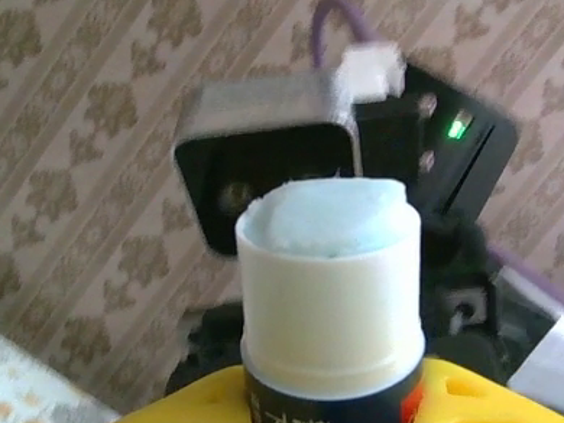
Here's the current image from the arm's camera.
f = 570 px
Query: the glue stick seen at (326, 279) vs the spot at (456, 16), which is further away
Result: spot at (456, 16)
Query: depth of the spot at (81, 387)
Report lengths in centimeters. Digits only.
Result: 78.1
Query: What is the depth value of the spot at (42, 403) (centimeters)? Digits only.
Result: 65.9
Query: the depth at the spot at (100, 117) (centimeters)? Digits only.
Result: 70.6
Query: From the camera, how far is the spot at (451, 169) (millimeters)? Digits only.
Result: 219
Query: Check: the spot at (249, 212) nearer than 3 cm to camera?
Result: no
